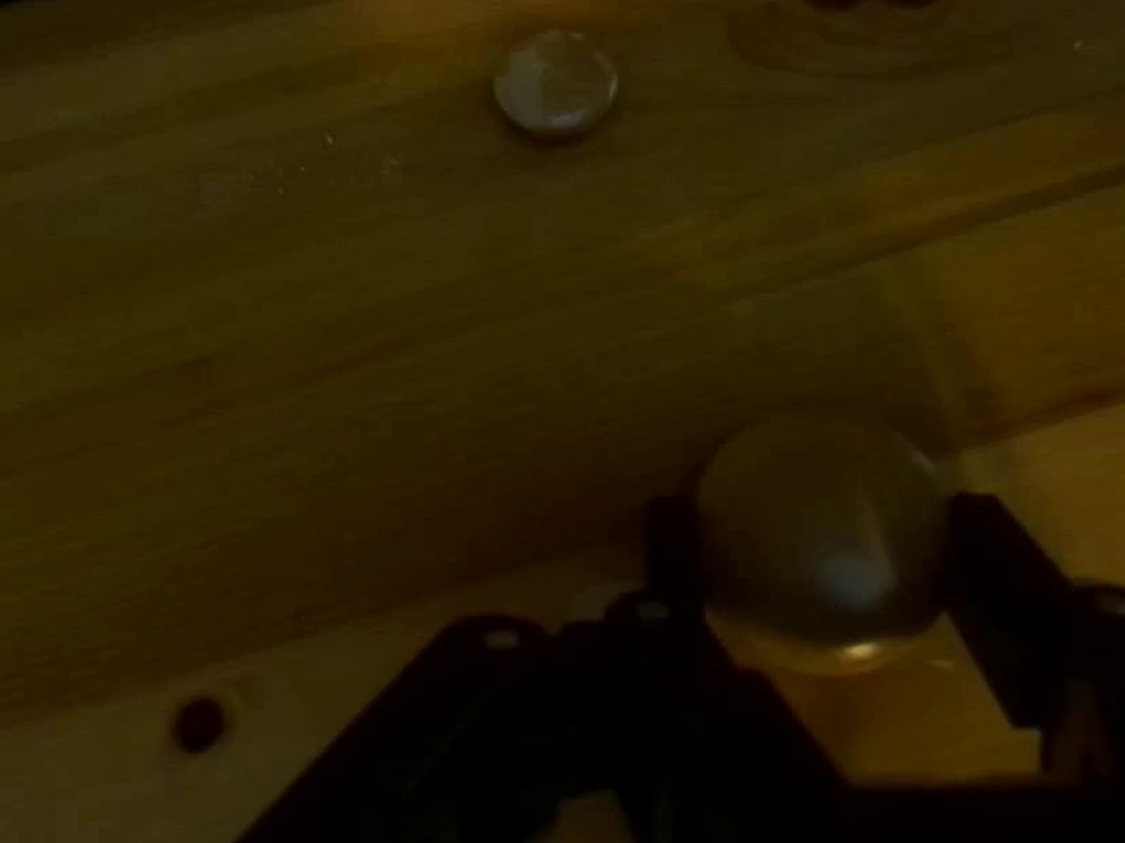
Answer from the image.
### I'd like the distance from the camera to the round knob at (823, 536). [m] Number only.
0.160

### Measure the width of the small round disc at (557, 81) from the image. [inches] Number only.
1.6

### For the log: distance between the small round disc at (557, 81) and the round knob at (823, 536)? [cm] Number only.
24.9

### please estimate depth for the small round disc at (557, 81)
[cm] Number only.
35.6

